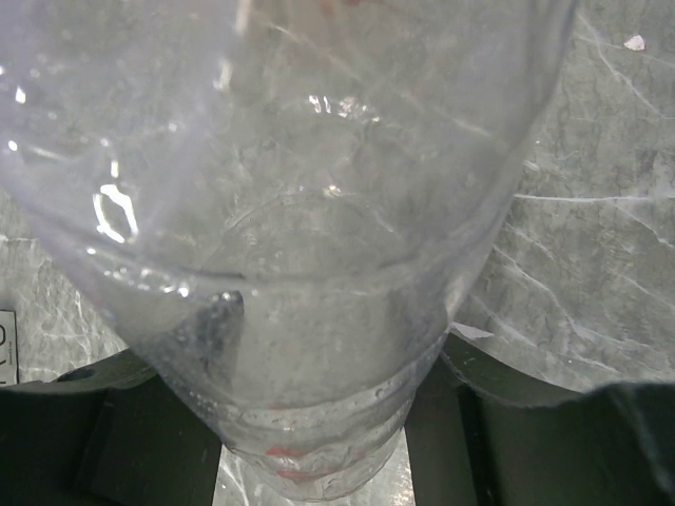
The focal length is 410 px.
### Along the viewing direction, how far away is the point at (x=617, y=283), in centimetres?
20.5 centimetres

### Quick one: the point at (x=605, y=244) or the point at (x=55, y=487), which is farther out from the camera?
the point at (x=605, y=244)

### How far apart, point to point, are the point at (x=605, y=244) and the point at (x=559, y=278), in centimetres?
2.8 centimetres

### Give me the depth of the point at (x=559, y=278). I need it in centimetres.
21.7 centimetres

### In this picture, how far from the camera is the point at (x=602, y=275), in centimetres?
20.9 centimetres

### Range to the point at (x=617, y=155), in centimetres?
21.4 centimetres

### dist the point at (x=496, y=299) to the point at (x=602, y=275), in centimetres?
5.3 centimetres

